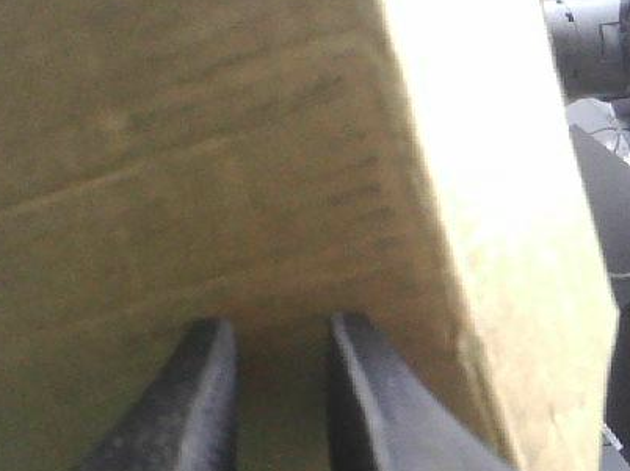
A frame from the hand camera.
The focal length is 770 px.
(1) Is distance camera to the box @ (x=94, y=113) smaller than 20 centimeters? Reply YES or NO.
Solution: YES
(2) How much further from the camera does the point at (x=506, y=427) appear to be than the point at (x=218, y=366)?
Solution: 2.3 centimeters
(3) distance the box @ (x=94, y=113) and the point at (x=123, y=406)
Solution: 4.7 centimeters
